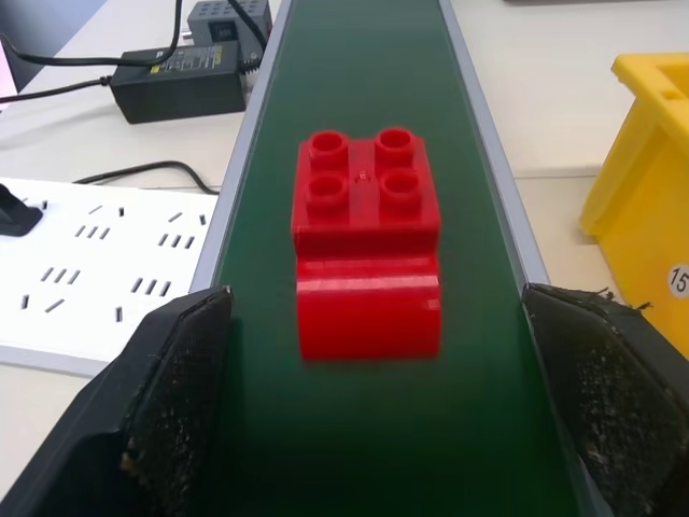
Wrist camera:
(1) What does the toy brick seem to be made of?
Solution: It seems to be made of hard, shiny plastic.
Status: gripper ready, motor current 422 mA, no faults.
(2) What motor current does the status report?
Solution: The reported motor current is 422 mA.
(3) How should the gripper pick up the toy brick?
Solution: Grip it gently by its sides.
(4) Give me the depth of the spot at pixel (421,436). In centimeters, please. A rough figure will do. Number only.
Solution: 9
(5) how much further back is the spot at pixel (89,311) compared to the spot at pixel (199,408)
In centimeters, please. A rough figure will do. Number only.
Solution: 10
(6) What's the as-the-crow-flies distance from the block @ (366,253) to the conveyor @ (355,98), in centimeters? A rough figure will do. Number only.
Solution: 10
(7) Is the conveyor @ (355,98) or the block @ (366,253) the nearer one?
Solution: block
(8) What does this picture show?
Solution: A red toy brick with four studs sits on a dark green belt between two black gripper fingers, with a yellow container to the right and a white power strip and black cables to the left.
